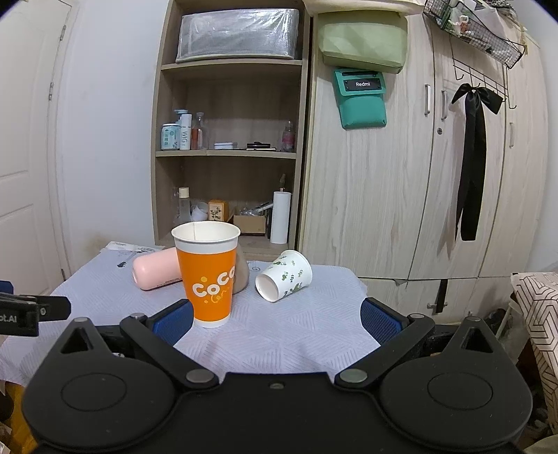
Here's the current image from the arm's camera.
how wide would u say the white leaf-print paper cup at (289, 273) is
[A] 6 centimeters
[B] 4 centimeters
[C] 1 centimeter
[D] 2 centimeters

A

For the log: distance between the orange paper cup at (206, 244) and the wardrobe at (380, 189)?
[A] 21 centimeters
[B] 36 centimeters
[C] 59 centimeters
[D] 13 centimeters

C

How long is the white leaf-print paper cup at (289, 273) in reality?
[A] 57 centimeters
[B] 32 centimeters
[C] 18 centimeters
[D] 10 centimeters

D

